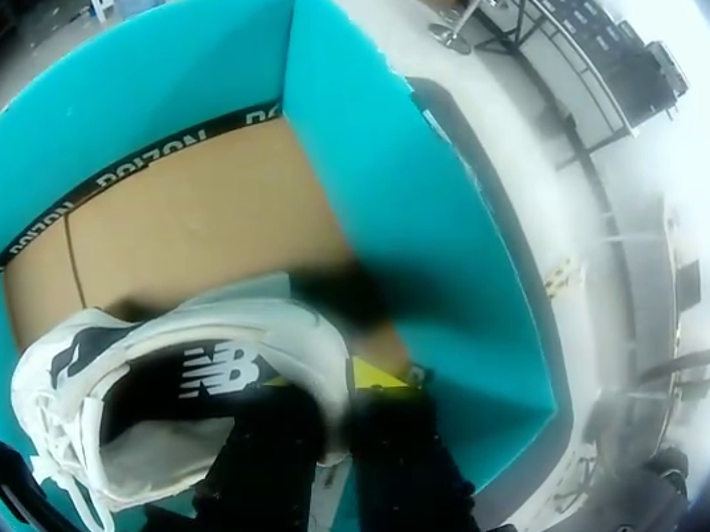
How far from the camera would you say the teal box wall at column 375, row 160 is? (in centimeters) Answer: Maybe 14.7cm.
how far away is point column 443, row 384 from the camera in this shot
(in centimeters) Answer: Around 18.9cm.
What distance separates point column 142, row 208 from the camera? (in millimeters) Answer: Roughly 191mm from the viewpoint.
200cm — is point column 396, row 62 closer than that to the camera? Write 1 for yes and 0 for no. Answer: 1
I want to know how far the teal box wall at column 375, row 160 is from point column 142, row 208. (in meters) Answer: That's roughly 0.203m.
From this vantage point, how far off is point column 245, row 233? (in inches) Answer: About 8.5in from the camera.
